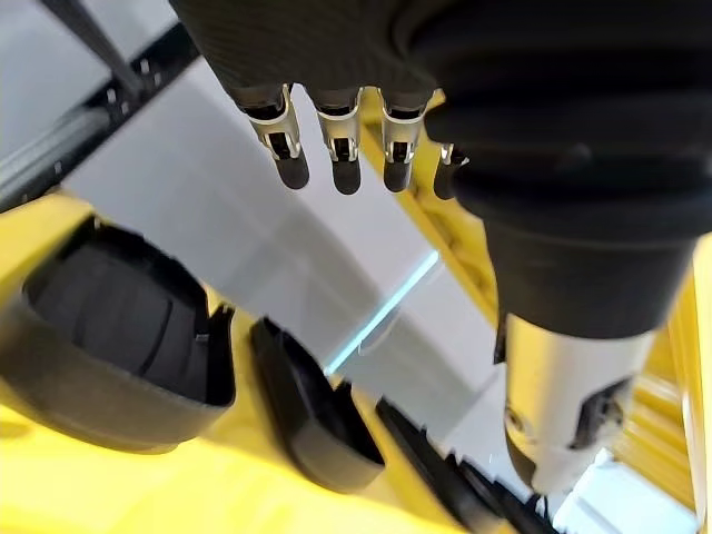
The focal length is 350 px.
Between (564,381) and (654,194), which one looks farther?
(564,381)

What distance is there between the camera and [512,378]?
8.1 centimetres

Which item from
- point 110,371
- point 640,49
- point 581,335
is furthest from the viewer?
point 110,371

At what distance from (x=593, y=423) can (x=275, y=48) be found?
10.2 cm

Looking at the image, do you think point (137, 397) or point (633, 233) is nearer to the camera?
point (633, 233)

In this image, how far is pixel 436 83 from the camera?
0.202 ft

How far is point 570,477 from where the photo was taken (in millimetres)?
88

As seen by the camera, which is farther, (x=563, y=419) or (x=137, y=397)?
(x=137, y=397)

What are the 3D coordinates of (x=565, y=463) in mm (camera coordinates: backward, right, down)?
(-84, 49, 43)

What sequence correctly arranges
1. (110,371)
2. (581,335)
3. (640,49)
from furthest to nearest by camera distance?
(110,371) > (581,335) > (640,49)

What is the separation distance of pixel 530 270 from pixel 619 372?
27mm

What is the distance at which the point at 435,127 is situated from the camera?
64 mm

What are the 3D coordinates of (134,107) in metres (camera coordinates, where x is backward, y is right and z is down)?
(-0.488, -0.324, -0.254)

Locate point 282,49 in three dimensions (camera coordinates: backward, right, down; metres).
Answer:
(-0.070, -0.017, -0.048)

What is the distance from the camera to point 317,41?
6.6 cm

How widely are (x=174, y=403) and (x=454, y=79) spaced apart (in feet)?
0.664

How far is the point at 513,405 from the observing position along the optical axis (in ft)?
0.276

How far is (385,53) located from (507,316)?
56 millimetres

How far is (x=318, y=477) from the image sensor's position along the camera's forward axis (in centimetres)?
33.2

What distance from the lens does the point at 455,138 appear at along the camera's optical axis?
61 mm

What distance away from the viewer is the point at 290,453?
347 millimetres

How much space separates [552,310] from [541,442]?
3.9 centimetres
